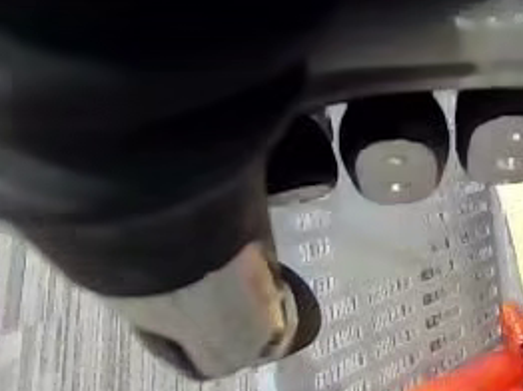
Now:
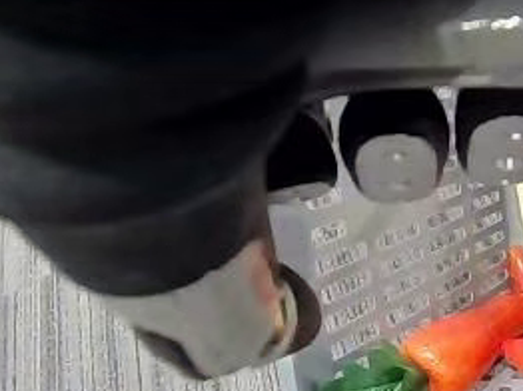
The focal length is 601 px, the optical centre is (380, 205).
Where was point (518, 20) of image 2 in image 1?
moved
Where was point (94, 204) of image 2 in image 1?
on the gripper
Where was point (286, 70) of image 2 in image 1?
on the gripper
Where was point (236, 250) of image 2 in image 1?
on the gripper
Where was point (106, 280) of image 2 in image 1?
on the gripper
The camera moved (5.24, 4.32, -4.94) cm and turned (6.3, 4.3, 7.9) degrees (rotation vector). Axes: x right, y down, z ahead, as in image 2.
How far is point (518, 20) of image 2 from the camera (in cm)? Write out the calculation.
Same point in image 1: it moved, so can't triangulate
Depth by eye: about 6.7 cm
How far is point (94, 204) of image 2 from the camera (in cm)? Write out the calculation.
Same point in image 1: it moves with the camera, so can't triangulate
Depth by eye: about 6.1 cm
